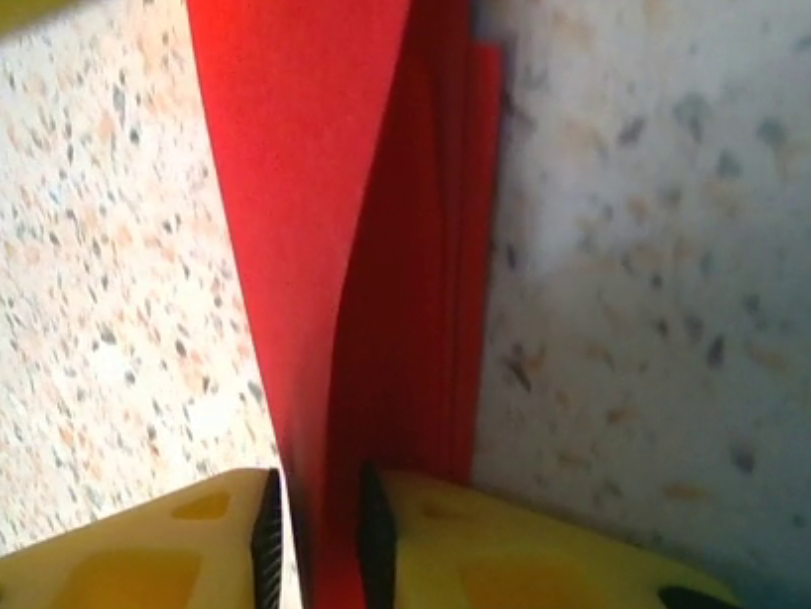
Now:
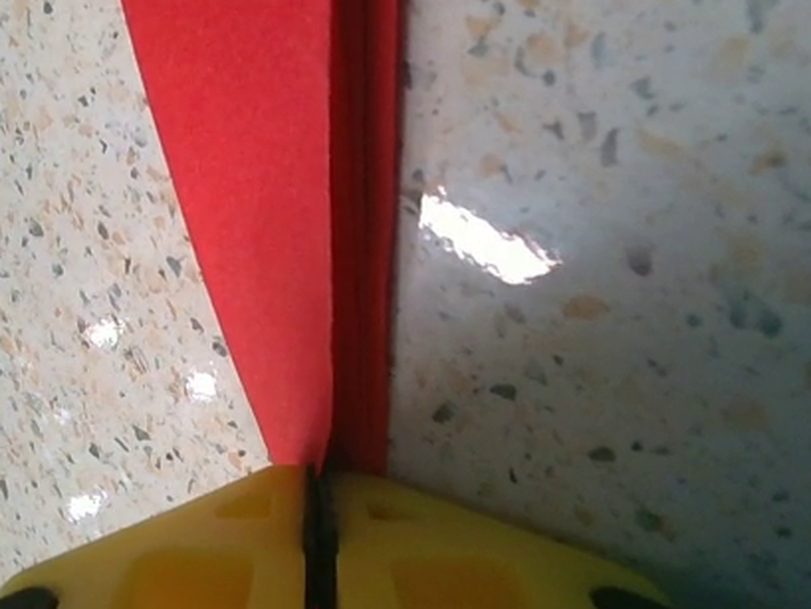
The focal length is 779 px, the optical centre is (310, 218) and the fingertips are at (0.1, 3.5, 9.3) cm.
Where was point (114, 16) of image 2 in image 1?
[204, 156]
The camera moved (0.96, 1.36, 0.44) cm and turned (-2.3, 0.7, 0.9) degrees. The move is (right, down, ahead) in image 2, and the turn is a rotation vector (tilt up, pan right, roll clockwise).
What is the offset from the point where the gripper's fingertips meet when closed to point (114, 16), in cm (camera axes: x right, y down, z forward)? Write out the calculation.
In image 1: (204, 156)
Lens distortion: small
With the camera's turn undone = (204, 156) rotated by (2.3, -0.7, -0.9) degrees = (193, 126)
Parallax in y = 126 − 16 = 110 px
Pixels from centre = 126 − 218 = -92 px
Depth = (focal length × move down − pixels from centre × move ahead) / parallax = (779 × 1.36 − (-92) × 0.44) / 110 = (1059.44 − (-40.48)) / 110 = 1099.92 / 110 = 10.0 cm
Right of the camera = (x − centre x) × depth / focal length = (114 − 310) × 10.0 / 779 = -2.5 cm
Down from the camera = (y − centre y) × depth / focal length = (16 − 218) × 10.0 / 779 = -2.6 cm
From the fingertips = (right, down, depth) − fingertips = (-2.5, -2.6, 10.0) − (0.1, 3.5, 9.3) = (-2.6, -6.1, 0.7) cm
Between the fingers? no
